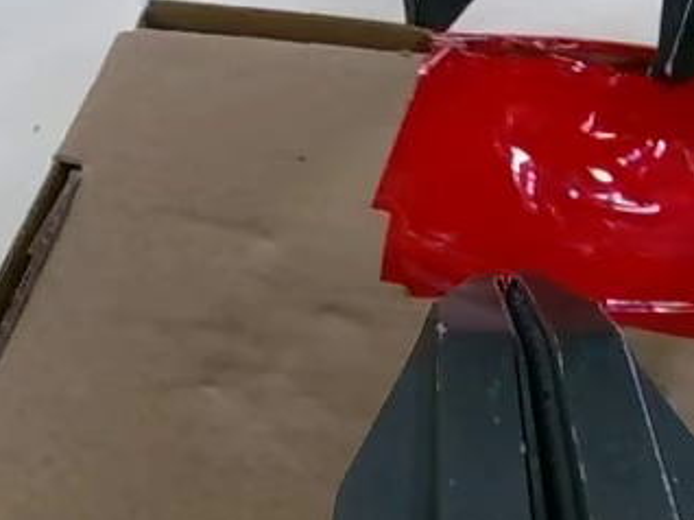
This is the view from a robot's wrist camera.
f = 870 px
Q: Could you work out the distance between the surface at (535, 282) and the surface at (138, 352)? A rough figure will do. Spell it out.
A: five centimetres
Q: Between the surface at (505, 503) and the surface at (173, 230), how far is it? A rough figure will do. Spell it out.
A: eight centimetres
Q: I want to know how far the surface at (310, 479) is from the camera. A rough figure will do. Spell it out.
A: ten centimetres
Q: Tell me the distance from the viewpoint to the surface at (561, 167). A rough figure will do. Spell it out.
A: thirteen centimetres
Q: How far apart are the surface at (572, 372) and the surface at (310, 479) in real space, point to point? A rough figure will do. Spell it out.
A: four centimetres
